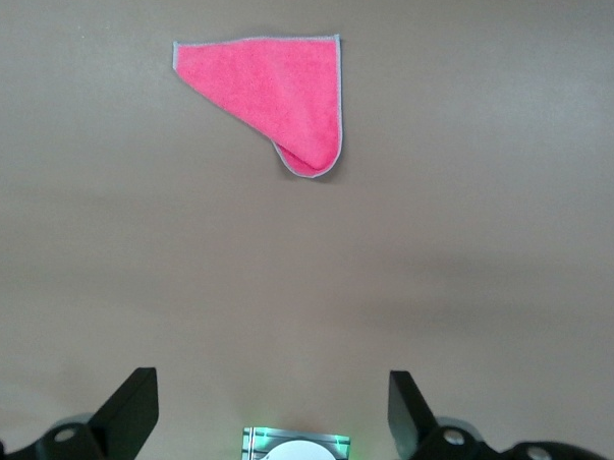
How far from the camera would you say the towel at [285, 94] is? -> 0.575 m
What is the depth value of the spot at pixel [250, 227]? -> 0.621 m
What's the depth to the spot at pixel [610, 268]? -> 0.629 m
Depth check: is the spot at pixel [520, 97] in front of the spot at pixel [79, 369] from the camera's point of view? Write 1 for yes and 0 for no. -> 1
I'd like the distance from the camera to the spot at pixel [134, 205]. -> 0.614 m
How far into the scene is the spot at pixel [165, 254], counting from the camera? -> 0.631 m
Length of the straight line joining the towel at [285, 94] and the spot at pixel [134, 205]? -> 0.290 m
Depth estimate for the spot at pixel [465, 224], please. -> 0.617 m
